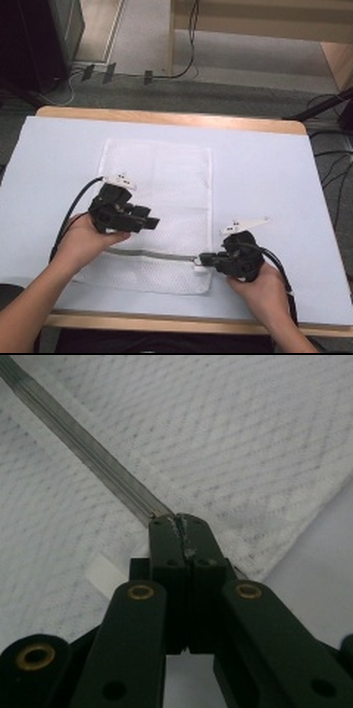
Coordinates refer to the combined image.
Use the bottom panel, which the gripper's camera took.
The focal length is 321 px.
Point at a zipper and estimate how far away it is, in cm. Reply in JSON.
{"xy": [74, 437], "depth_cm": 15.8}
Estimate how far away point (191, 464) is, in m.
0.133
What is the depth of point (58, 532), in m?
0.142
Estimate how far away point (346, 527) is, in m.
0.105
